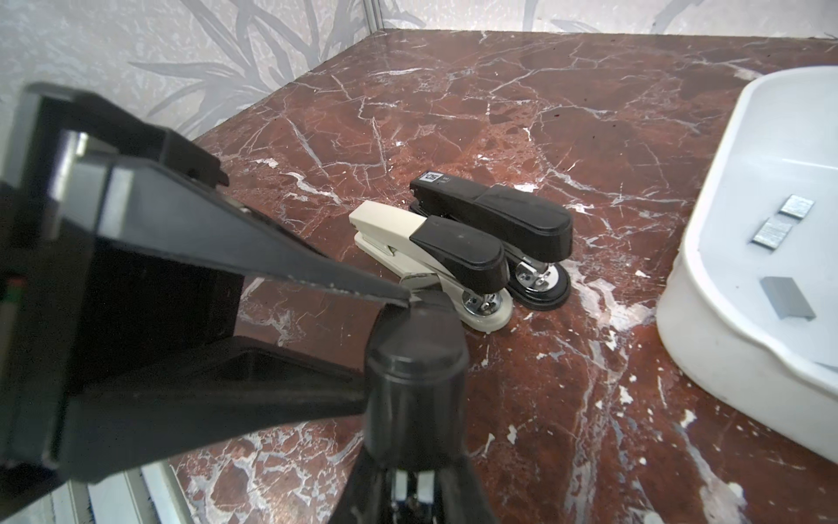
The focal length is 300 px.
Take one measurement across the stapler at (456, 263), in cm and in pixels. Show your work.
True size ≈ 14.2 cm
Opposite edges: (367, 200), (512, 303)
Size in pixels = √((512 - 367)² + (303 - 200)²) = 178 px
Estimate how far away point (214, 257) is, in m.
0.075
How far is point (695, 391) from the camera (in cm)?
16.4
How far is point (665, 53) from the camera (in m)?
0.386
